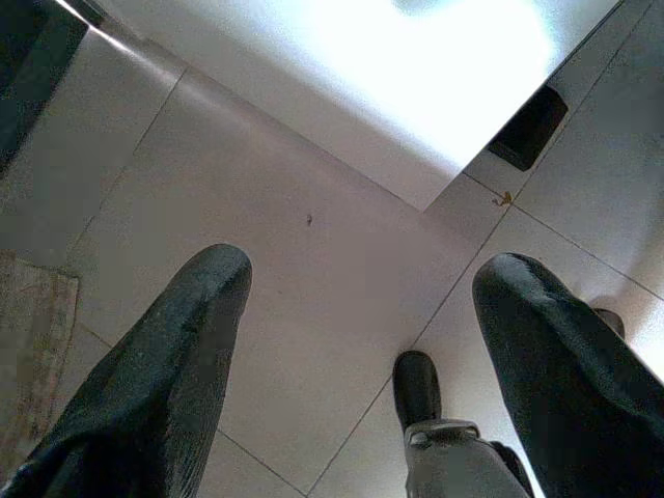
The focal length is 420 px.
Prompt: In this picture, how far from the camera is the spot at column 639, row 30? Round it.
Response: 0.64 m

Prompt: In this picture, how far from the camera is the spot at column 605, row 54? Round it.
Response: 0.64 m

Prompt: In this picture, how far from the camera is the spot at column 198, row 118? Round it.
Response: 0.74 m

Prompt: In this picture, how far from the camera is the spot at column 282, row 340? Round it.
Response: 0.69 m

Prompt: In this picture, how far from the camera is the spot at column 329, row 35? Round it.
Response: 0.25 m

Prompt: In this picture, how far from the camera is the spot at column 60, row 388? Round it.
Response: 0.76 m

